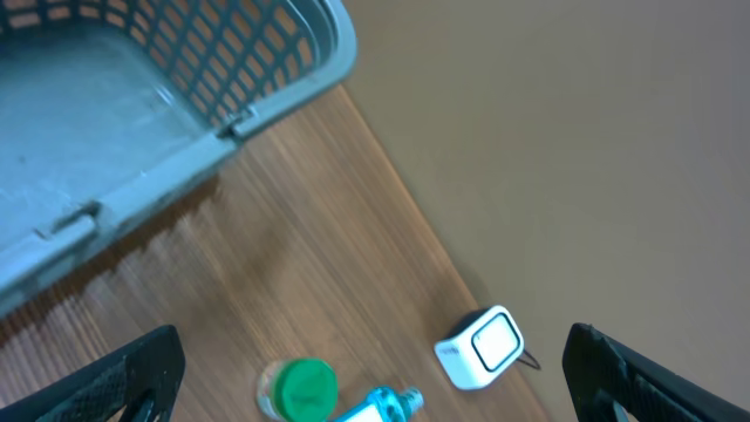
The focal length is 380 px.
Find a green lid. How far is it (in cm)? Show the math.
Location: (306, 386)
Opposite edges: (273, 389), (336, 389)
Apparent span = 336 - 273 = 63 px
Real span: about 6.9 cm
Depth = focal length * real span / apparent span = 380 * 6.9 / 63 = 41.6 cm
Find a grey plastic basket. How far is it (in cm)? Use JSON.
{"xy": [144, 81], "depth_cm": 46.6}
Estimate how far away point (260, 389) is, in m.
0.437
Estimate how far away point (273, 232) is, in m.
0.533
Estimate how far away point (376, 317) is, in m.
0.586
